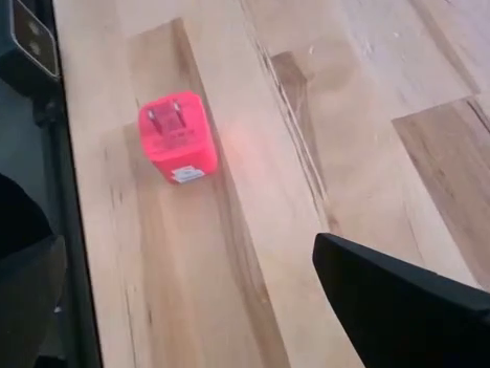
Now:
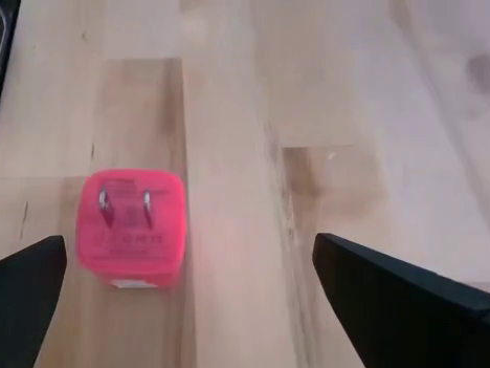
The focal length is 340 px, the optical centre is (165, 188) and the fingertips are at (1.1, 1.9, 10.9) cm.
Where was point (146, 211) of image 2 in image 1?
[179, 116]
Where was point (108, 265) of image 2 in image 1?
[164, 155]
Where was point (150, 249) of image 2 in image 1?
[187, 138]
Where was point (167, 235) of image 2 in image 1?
[196, 127]
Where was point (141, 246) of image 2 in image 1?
[182, 138]
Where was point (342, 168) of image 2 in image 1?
[320, 55]
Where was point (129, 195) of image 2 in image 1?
[167, 112]
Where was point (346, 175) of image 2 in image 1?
[324, 60]
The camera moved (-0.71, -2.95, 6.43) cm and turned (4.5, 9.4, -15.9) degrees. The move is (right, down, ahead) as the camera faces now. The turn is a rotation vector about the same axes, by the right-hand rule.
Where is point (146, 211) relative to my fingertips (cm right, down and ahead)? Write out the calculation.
Same point in image 1: (179, 116)
Lens distortion: small
With the camera's turn undone = (179, 116) rotated by (-4.5, -9.4, 15.9) degrees = (139, 142)
Disparity in y = 142 - 211 = -69 px
Pixels from centre = 142 - 188 = -46 px
Depth = (focal length * move down - pixels from centre * move ahead) / disparity = (340 * (-2.95) - (-46) * 6.43) / (-69) = (-1003 - (-295.78)) / (-69) = -707.22 / (-69) = 10.2 cm
Right of the camera = (x - centre x) * depth / focal length = (146 - 165) * 10.2 / 340 = -0.6 cm
Down from the camera = (y - centre y) * depth / focal length = (211 - 188) * 10.2 / 340 = 0.7 cm
Offset = (right, down, depth) - fingertips = (-0.6, 0.7, 10.2) - (1.1, 1.9, 10.9) = (-1.7, -1.2, -0.7) cm
Would the fingertips close on that exact spot? maybe
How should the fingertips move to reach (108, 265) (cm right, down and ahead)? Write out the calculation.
Same point in image 1: (164, 155)
Lens distortion: small
With the camera's turn undone = (164, 155) rotated by (-4.5, -9.4, 15.9) degrees = (114, 175)
Disparity in y = 175 - 265 = -90 px
Pixels from centre = 175 - 188 = -13 px
Depth = (focal length * move down - pixels from centre * move ahead) / disparity = (340 * (-2.95) - (-13) * 6.43) / (-90) = (-1003 - (-83.59)) / (-90) = -919.41 / (-90) = 10.2 cm
Right of the camera = (x - centre x) * depth / focal length = (108 - 165) * 10.2 / 340 = -1.7 cm
Down from the camera = (y - centre y) * depth / focal length = (265 - 188) * 10.2 / 340 = 2.3 cm
Offset = (right, down, depth) - fingertips = (-1.7, 2.3, 10.2) - (1.1, 1.9, 10.9) = (-2.8, 0.4, -0.7) cm
Would the fingertips close on that exact spot? maybe
